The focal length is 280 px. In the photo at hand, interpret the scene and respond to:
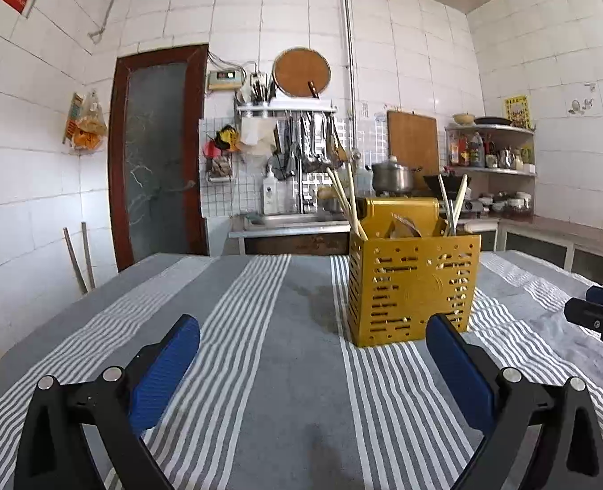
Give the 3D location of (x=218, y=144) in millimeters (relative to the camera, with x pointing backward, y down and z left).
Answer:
(-1348, -531, 445)

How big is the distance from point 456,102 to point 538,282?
6.669 ft

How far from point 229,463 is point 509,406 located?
18.3 cm

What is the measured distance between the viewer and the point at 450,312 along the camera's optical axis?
29.3 centimetres

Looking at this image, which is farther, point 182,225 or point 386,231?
point 182,225

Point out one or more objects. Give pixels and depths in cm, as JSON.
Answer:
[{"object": "yellow utensil holder", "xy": [411, 281], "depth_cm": 28.3}, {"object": "striped tablecloth", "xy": [293, 383], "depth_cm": 24.0}]

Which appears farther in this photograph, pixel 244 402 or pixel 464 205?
pixel 464 205

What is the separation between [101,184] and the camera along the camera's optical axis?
1.399 meters

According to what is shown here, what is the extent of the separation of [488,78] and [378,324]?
262.6cm

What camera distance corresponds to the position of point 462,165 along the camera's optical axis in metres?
1.773

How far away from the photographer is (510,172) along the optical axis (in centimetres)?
148.5

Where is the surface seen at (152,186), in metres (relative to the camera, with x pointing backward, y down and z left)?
(-1.501, -0.358, 0.920)

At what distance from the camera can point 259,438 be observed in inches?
6.79

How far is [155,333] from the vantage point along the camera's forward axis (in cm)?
31.3

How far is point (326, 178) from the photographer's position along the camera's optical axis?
5.404 feet

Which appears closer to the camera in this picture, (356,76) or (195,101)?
(195,101)

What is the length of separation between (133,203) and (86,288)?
2.133ft

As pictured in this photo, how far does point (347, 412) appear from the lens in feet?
0.656
